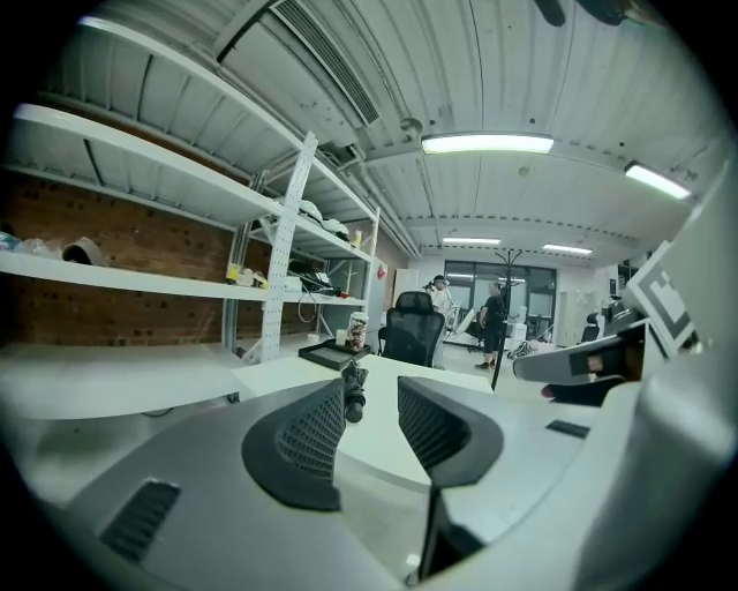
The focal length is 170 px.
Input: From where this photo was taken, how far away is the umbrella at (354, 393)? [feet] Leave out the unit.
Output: 1.3
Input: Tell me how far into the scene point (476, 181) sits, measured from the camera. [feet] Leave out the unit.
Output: 6.7
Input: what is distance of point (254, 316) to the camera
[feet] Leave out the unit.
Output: 4.3
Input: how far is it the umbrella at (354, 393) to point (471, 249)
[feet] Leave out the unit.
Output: 17.8
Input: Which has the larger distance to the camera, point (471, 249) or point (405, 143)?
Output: point (471, 249)
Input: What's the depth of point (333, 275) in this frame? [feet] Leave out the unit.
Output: 6.2
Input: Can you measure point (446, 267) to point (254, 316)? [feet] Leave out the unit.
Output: 16.4
